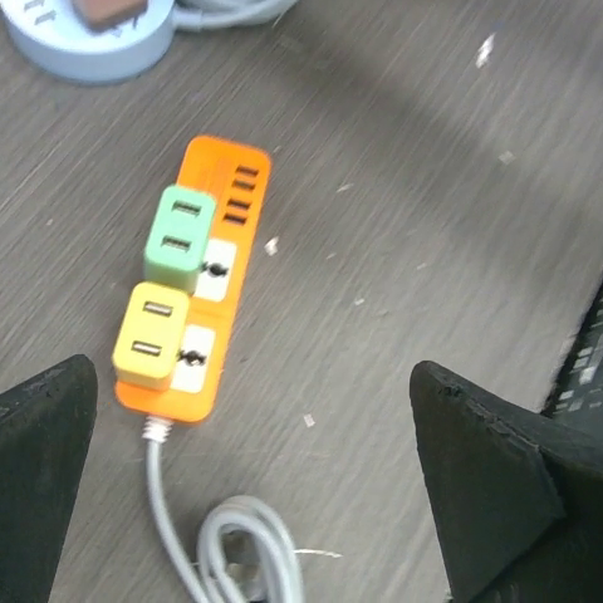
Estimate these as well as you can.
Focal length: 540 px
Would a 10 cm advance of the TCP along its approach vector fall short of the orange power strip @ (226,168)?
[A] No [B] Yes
[B]
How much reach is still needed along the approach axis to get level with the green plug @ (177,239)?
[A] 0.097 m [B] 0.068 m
[A]
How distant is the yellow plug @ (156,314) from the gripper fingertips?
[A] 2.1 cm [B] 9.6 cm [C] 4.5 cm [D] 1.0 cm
[B]
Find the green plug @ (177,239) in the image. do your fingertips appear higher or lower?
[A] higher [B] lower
[B]
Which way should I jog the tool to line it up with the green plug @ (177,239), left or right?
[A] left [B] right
[A]
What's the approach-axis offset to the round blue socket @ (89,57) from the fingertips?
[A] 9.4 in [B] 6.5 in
[A]
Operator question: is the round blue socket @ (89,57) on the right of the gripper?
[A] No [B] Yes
[A]
